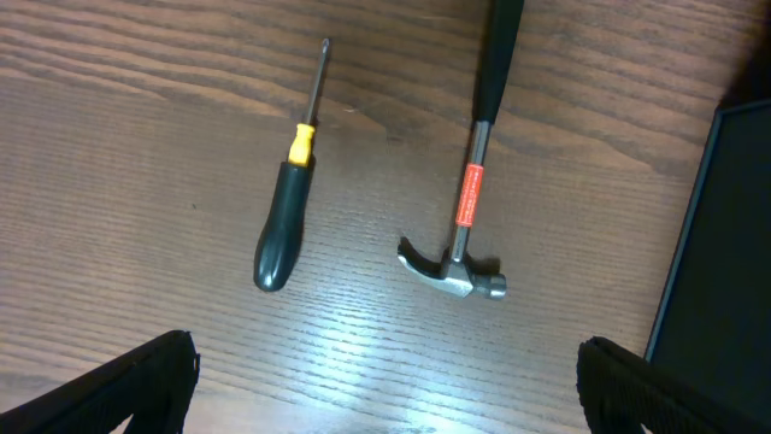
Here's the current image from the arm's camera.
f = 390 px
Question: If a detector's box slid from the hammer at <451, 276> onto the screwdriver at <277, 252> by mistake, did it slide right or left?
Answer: Left

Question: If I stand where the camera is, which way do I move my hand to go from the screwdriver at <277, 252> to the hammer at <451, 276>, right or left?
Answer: Right

